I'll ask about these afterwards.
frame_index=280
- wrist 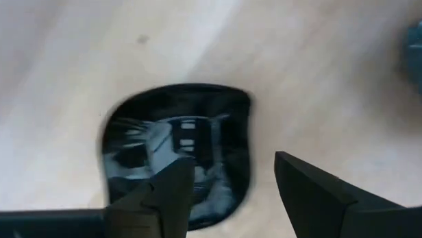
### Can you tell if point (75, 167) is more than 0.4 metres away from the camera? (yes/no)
no

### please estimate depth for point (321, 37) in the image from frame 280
Approximately 0.125 metres.

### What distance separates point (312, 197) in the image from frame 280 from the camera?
About 0.072 metres from the camera.

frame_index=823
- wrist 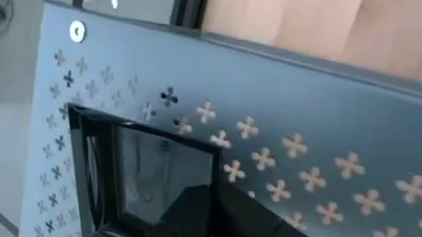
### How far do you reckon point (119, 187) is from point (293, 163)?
Straight line: 0.070 metres.

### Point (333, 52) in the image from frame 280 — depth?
The depth is 0.125 metres.

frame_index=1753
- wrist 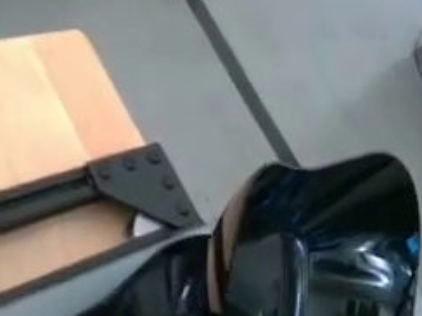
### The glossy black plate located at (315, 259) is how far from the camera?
0.139 metres or so.

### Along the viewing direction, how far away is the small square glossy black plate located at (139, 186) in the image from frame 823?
Estimated at 0.130 metres.

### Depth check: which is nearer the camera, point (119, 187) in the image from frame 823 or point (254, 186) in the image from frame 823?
Closer: point (254, 186) in the image from frame 823

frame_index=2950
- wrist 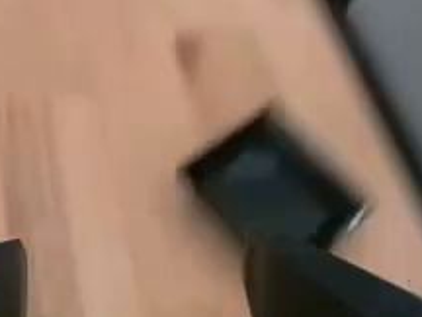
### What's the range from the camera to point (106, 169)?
Close to 0.261 metres.

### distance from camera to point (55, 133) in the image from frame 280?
That's 0.156 metres.

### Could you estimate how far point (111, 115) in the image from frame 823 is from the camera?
0.128 metres or so.

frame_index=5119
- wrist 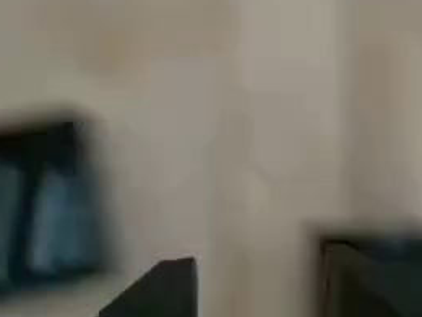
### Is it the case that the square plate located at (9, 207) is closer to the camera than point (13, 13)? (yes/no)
yes

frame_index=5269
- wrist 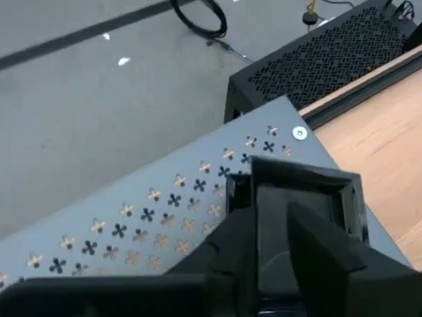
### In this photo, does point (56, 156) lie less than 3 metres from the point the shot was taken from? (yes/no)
yes

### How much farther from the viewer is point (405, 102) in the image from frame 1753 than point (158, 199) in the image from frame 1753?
by 1.983 metres

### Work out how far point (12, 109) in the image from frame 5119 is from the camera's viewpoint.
That's 0.207 metres.

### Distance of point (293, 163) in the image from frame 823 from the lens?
It's roughly 0.104 metres from the lens.

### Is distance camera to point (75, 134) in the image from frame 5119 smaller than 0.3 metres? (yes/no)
yes

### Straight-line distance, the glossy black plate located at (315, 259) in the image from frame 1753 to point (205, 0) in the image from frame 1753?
About 1.923 metres apart.

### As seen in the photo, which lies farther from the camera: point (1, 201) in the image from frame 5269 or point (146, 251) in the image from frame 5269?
Farther: point (1, 201) in the image from frame 5269

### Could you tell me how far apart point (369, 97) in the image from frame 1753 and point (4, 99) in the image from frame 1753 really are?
Roughly 2.012 metres.

